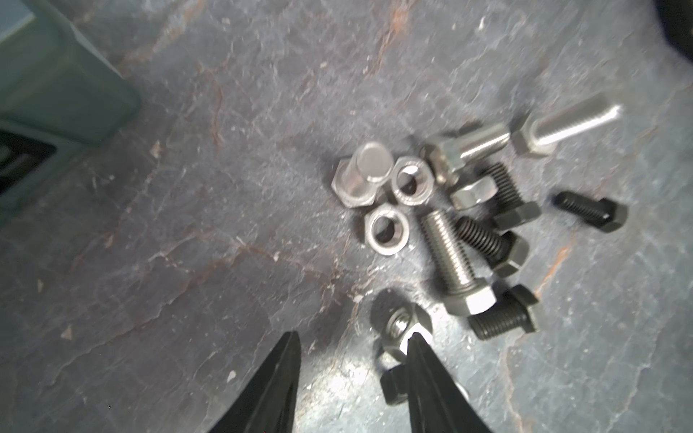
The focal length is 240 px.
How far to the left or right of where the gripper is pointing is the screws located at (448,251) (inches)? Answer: 2.0 in right
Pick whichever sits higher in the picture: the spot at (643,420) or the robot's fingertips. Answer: the robot's fingertips
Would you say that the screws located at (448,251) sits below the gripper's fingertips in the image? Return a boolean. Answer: false
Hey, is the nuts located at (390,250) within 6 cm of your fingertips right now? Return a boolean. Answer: true
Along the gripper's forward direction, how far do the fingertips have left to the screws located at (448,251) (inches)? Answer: approx. 1.6 in
